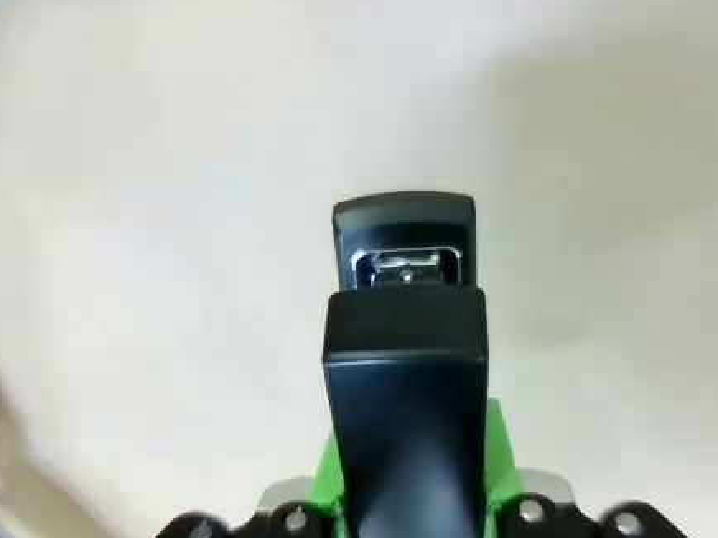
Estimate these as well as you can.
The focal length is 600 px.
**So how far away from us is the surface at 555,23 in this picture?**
18.3 cm

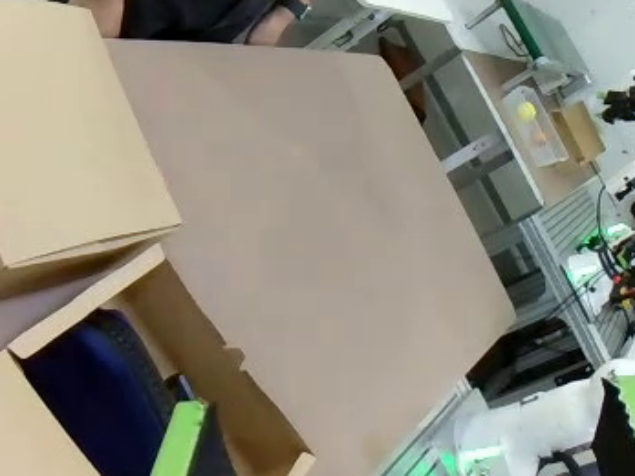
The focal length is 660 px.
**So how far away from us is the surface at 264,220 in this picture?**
81.7 cm

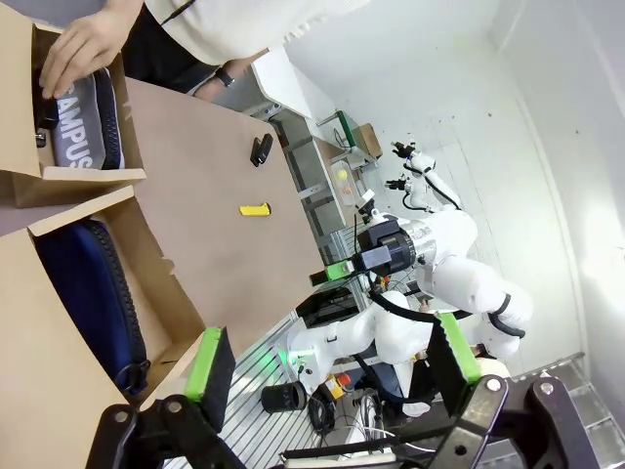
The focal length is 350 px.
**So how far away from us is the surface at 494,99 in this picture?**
287.2 cm

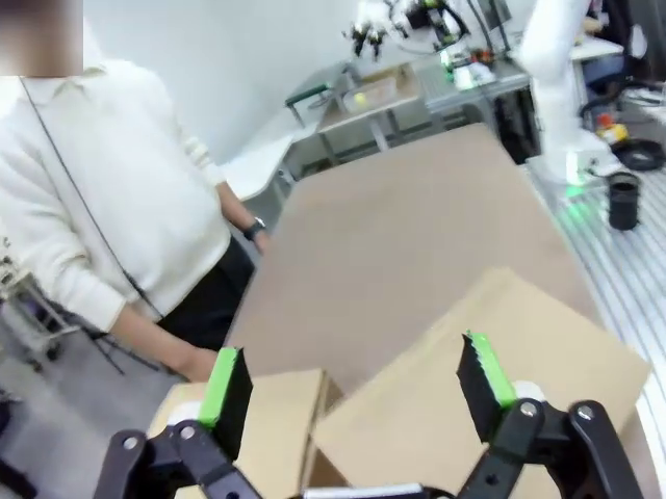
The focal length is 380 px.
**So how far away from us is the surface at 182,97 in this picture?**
220.1 cm

